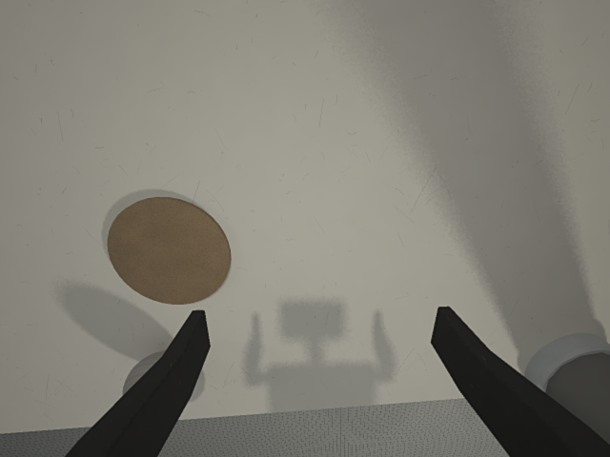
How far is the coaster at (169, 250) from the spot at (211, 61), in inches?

From the coaster at (169, 250) to the spot at (211, 61) it is 5.7 inches.

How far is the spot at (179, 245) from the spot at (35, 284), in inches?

From the spot at (179, 245) to the spot at (35, 284) it is 5.3 inches.

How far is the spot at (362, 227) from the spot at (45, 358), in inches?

From the spot at (362, 227) to the spot at (45, 358) it is 12.9 inches.

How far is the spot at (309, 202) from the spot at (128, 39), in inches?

From the spot at (309, 202) to the spot at (128, 39) it is 6.3 inches.

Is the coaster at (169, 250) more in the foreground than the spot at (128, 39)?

no

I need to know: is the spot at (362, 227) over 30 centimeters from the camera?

no

